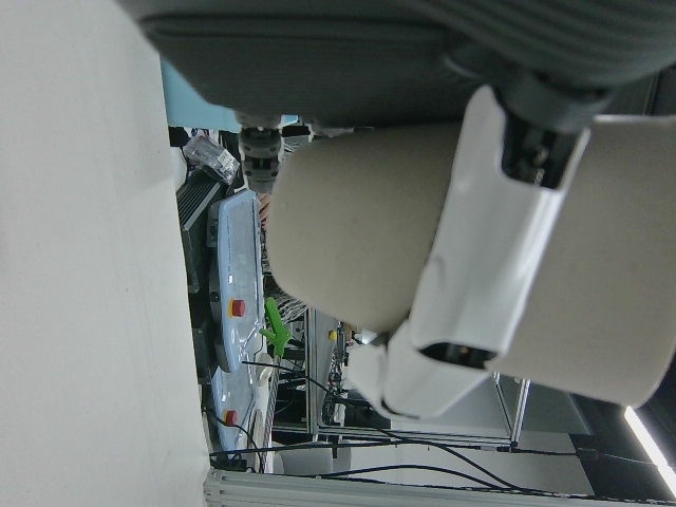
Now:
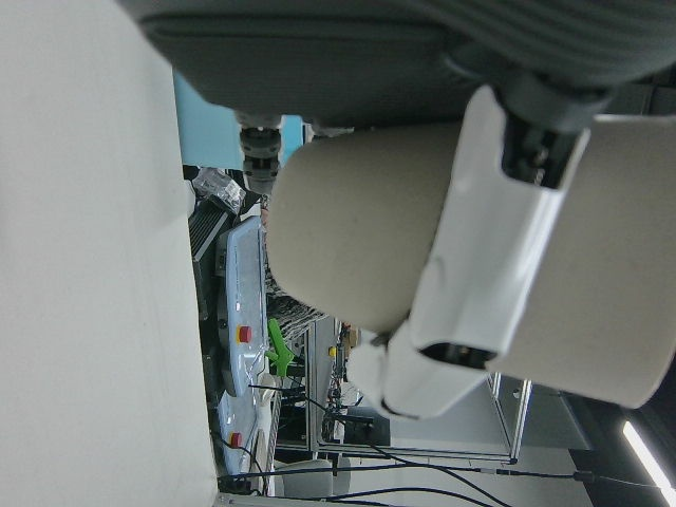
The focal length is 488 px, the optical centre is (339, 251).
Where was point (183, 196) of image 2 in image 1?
[170, 160]
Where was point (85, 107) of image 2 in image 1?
[53, 49]
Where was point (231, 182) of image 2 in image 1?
[224, 152]
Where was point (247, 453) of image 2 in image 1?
[244, 432]
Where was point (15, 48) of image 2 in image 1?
out of view
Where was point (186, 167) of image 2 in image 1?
[172, 129]
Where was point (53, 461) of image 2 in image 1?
[22, 428]
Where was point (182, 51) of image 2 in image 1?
on the gripper
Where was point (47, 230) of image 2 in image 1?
[10, 179]
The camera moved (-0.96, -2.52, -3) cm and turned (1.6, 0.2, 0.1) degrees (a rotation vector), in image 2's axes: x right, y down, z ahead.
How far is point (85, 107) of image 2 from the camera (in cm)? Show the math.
Match in image 1: (53, 49)
Lens distortion: small
Corrected for the turn = (53, 49) rotated by (-1.6, -0.2, -0.1) degrees = (54, 65)
Disparity in y = 65 − 107 = -42 px
Pixels from centre = 65 − 251 = -186 px
Depth = (focal length × move down − pixels from centre × move ahead) / disparity = (488 × (-2.52) − (-186) × (-3)) / (-42) = (-1229.76 − 558) / (-42) = -1787.76 / (-42) = 42.6 cm
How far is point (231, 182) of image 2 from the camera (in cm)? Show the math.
Match in image 1: (224, 152)
Lens distortion: small
Corrected for the turn = (224, 152) rotated by (-1.6, -0.2, -0.1) degrees = (223, 166)
Disparity in y = 166 − 182 = -16 px
Pixels from centre = 166 − 251 = -85 px
Depth = (focal length × move down − pixels from centre × move ahead) / disparity = (488 × (-2.52) − (-85) × (-3)) / (-16) = (-1229.76 − 255) / (-16) = -1484.76 / (-16) = 92.8 cm
